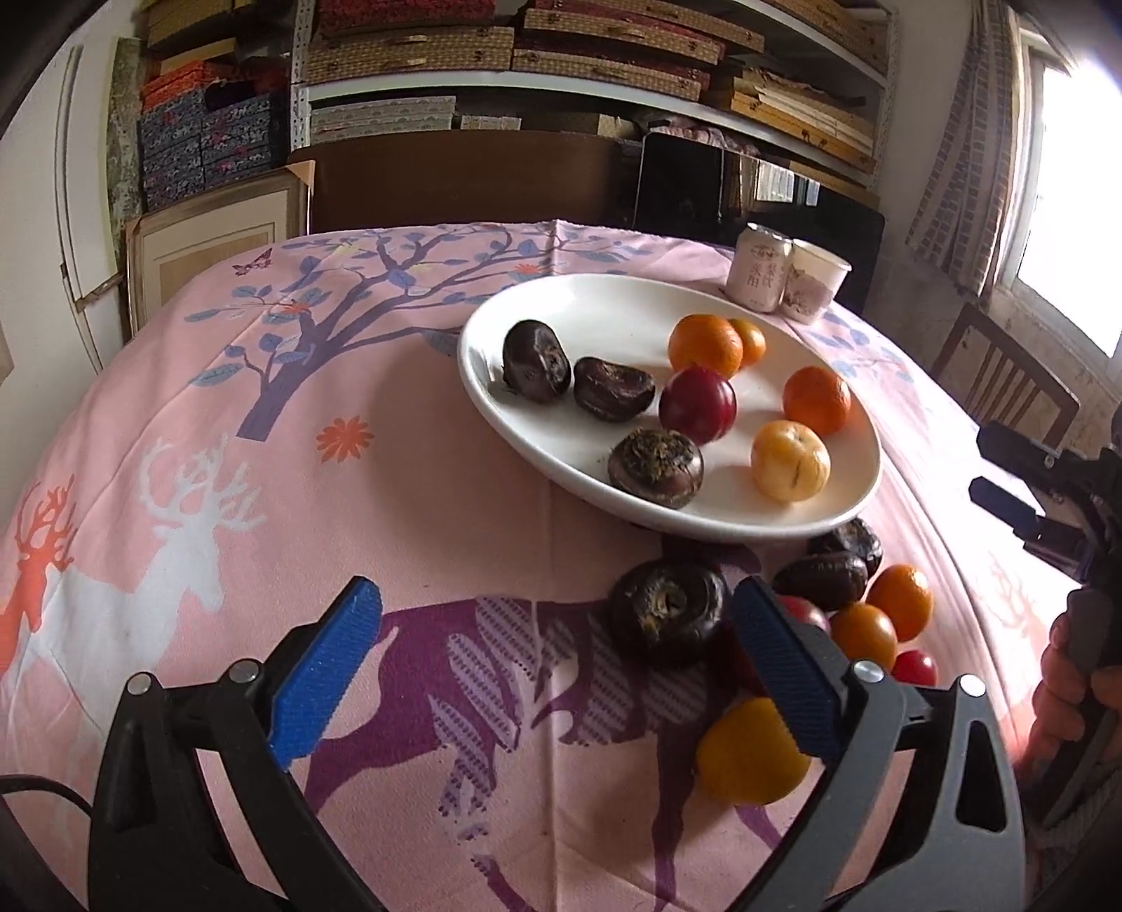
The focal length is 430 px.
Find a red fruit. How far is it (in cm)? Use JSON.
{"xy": [699, 400], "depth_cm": 20.0}
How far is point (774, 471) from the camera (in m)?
0.18
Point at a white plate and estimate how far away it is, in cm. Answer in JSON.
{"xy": [613, 318], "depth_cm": 31.3}
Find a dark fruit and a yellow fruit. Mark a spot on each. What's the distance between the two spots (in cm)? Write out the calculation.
Dark fruit: at (609, 391), depth ≈ 21.0 cm
Yellow fruit: at (749, 761), depth ≈ 9.1 cm
Offset in the image plane ≈ 12.3 cm
Depth offset = 21.0 − 9.1 = 11.9 cm
Straight-line distance = √(offset in the image plane² + depth offset²) = √(12.3² + 11.9²) = 17.1 cm
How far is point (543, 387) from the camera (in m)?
0.21
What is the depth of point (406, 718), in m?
0.12
